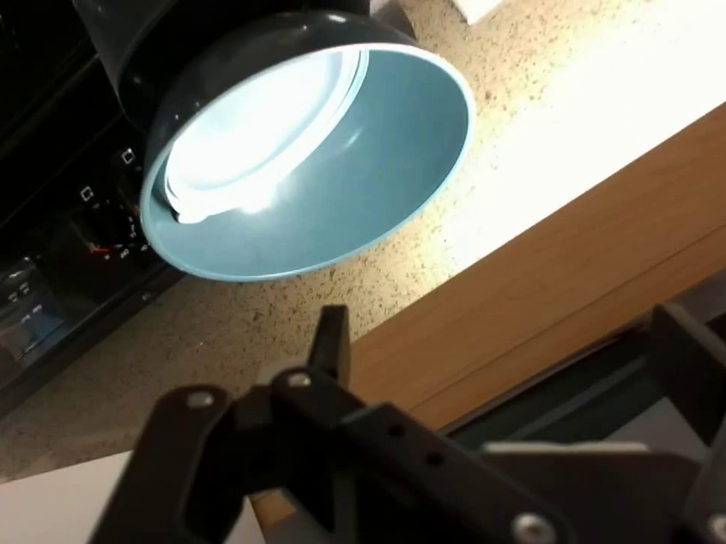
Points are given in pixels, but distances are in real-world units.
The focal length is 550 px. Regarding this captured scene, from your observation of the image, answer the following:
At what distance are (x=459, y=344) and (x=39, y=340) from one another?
641 mm

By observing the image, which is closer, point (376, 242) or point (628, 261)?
point (628, 261)

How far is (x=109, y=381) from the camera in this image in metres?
0.840

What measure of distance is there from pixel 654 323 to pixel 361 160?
475 mm

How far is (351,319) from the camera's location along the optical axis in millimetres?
684

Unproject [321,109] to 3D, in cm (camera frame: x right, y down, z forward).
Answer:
(-4.2, -16.8, 57.9)

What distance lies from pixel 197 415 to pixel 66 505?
0.729 feet

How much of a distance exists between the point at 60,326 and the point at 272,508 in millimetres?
507

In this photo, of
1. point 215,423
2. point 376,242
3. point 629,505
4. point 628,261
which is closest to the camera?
point 629,505

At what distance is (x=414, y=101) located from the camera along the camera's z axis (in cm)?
52.8

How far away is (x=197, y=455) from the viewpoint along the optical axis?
0.307 ft

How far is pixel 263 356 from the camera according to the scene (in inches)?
29.03

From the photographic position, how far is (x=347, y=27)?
38.0 centimetres

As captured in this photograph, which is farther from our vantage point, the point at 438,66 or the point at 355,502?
the point at 438,66

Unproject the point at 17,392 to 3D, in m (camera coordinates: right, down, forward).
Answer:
(-0.476, 0.167, 0.801)

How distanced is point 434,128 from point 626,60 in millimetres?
215

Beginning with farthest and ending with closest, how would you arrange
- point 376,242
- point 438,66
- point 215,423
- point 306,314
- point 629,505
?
point 306,314, point 376,242, point 438,66, point 215,423, point 629,505

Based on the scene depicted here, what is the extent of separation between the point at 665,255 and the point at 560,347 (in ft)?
0.228

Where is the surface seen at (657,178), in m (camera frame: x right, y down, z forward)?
(0.149, -0.047, 0.272)

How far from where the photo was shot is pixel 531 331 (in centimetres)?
29.1

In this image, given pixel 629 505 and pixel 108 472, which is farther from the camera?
pixel 108 472

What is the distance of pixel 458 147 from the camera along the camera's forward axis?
0.540 meters

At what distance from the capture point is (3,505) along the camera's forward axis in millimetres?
258
